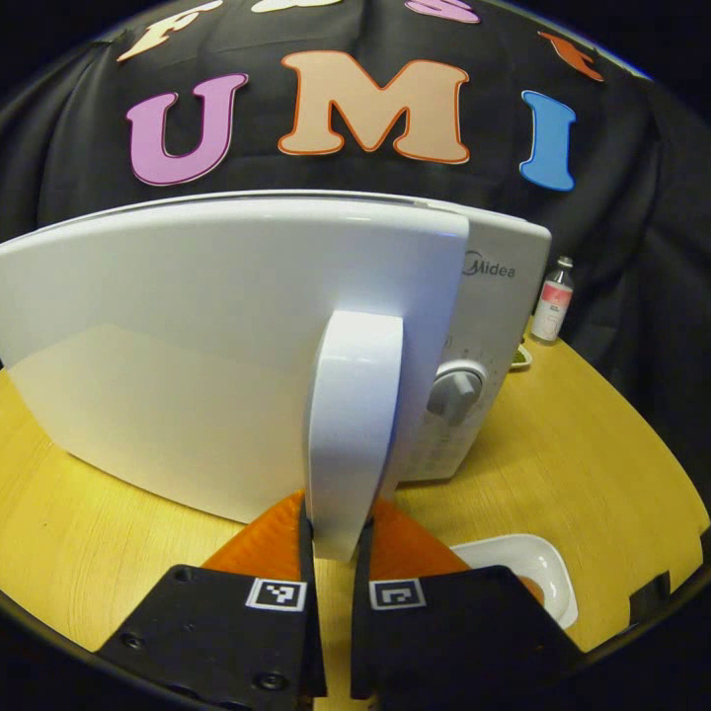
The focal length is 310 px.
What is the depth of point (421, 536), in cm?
8.8
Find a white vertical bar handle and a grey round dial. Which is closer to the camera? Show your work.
White vertical bar handle: at (354, 425), depth ≈ 6.8 cm
Grey round dial: at (457, 386), depth ≈ 16.1 cm
Compare the depths: 6.8 < 16.1
Closer: white vertical bar handle
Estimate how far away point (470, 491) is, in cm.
24.4
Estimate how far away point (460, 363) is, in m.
0.163
